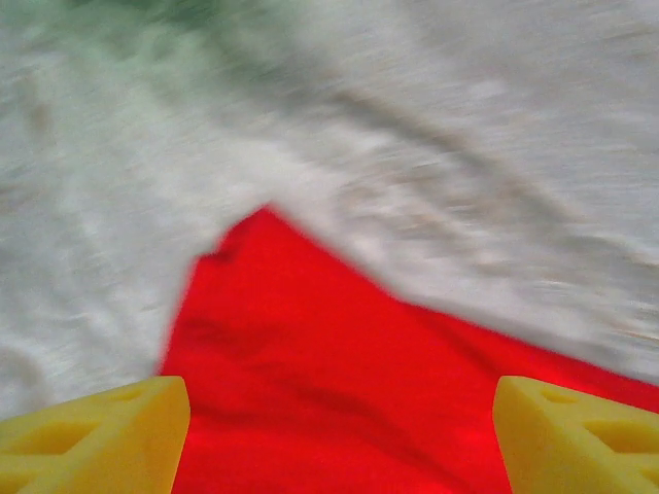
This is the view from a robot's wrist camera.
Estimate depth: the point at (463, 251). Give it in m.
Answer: 0.234
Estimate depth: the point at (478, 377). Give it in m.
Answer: 0.227
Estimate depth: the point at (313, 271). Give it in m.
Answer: 0.231
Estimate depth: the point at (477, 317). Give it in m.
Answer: 0.234
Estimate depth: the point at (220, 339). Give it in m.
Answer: 0.229
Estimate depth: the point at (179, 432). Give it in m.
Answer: 0.090
